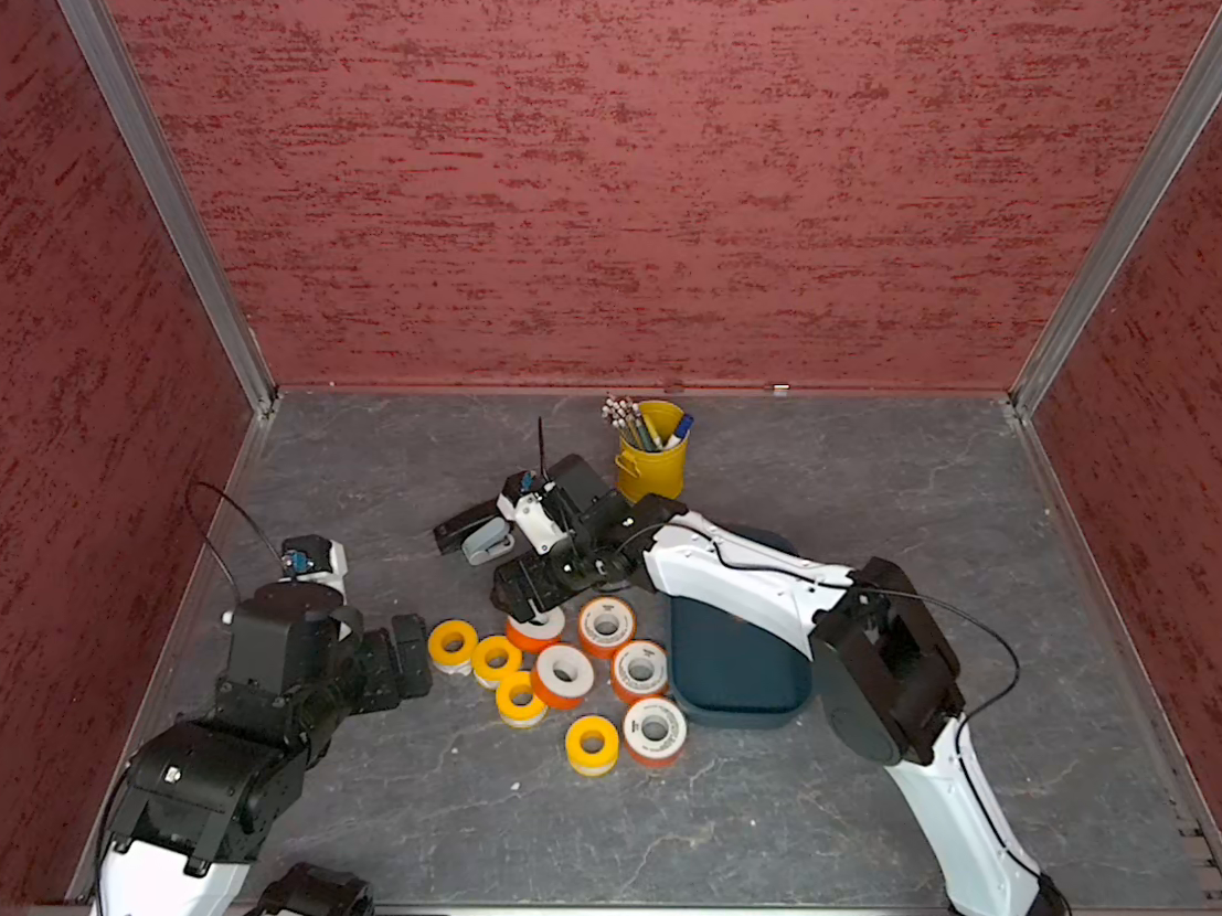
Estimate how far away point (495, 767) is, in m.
0.875
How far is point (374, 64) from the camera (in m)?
0.881
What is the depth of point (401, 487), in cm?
111.7
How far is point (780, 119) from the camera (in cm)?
92.7
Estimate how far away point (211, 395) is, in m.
1.131
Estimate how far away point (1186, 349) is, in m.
0.924
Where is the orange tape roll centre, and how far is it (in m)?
(563, 674), 0.921 m
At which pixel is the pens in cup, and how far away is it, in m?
(623, 413), 0.978 m
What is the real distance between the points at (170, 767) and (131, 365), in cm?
63.9
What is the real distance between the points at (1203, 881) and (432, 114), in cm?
117.4
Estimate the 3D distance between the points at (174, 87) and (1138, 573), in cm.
130.7
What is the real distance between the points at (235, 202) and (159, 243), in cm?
10.6
